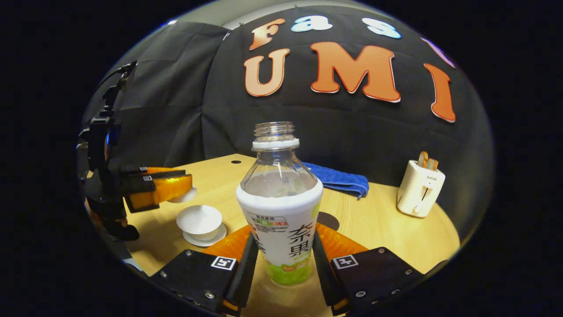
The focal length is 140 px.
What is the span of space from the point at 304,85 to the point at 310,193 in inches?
23.87

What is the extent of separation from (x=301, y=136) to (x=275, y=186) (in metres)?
0.556

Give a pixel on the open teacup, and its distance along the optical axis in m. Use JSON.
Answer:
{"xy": [200, 220], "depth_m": 0.209}

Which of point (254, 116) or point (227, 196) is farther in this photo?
point (254, 116)

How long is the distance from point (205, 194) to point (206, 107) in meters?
0.784

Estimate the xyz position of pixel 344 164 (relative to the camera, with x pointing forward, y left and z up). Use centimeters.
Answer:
(55.5, -26.0, -1.2)

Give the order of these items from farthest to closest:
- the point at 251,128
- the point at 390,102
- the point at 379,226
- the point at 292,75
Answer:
the point at 251,128 > the point at 292,75 > the point at 390,102 > the point at 379,226

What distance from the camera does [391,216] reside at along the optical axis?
0.286 meters

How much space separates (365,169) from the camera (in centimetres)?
51.5

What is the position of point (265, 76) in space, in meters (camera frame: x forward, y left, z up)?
(0.603, 0.085, 0.501)

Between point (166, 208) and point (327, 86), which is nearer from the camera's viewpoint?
point (166, 208)

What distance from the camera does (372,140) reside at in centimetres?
46.5

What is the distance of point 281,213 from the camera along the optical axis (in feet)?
0.250

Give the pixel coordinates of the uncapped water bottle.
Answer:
(281, 207)

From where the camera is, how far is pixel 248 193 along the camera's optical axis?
0.084m

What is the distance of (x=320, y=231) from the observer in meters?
0.119

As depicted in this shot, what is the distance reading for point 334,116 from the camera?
0.509 meters

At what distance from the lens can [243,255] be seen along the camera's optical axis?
0.081 metres
